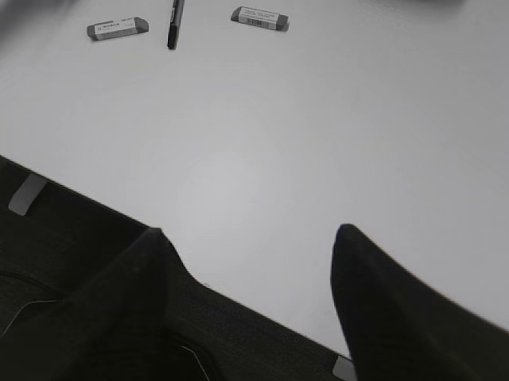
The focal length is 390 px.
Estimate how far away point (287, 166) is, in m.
0.370
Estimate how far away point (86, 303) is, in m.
0.078
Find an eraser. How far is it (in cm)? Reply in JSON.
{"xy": [269, 20], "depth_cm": 43.4}
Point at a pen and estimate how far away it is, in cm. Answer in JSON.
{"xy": [177, 11], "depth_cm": 44.4}
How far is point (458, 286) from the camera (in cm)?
32.3
